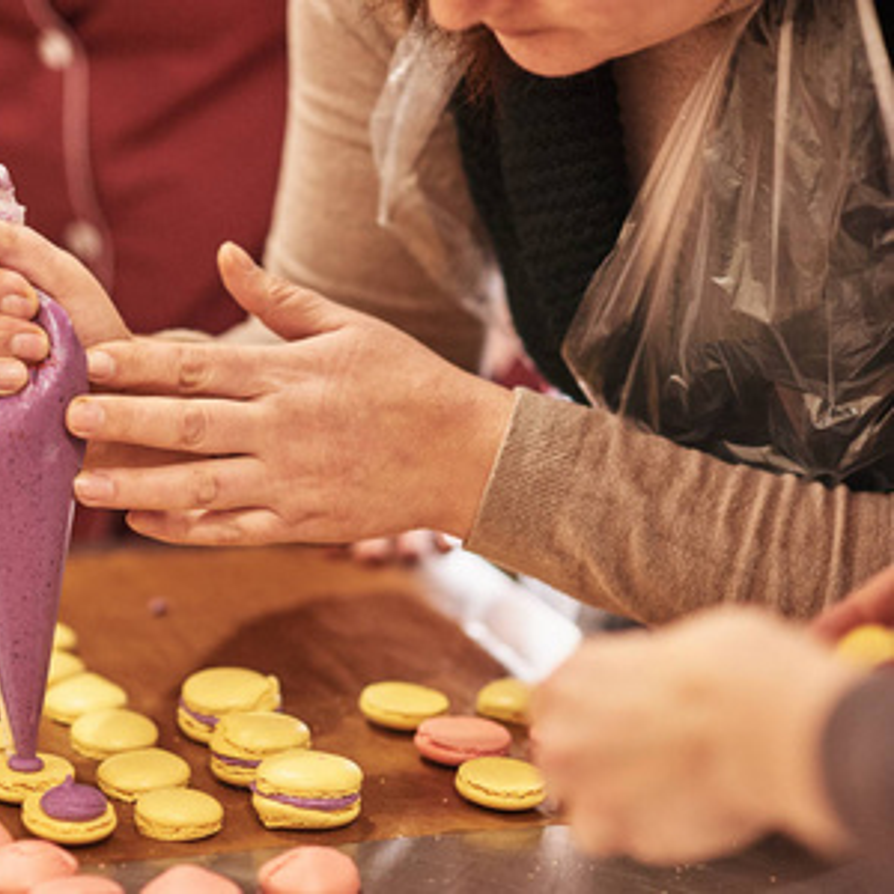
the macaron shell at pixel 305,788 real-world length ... 0.046 m
